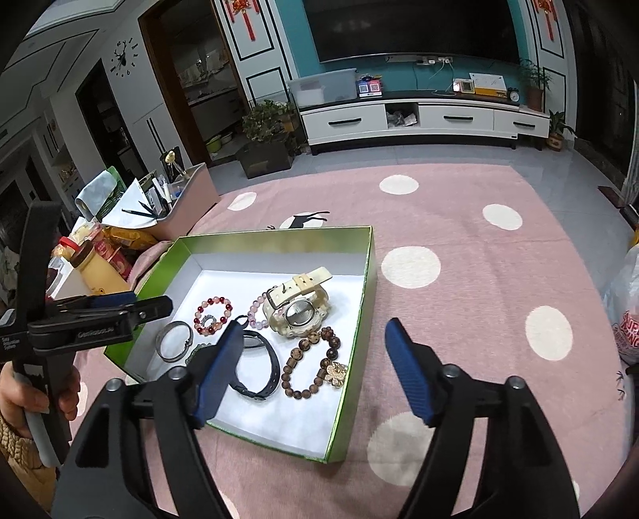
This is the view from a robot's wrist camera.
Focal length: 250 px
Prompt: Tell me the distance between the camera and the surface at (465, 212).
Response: ~32.3 cm

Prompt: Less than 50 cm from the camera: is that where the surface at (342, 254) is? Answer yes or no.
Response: Yes

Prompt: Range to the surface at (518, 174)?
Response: ~36.1 cm

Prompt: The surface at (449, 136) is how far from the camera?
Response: ~144.8 cm

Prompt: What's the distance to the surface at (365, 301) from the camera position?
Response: ~18.7 cm

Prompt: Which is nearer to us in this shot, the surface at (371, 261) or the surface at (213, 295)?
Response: The surface at (371, 261)

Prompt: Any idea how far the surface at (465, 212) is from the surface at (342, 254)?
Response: ~21.8 cm

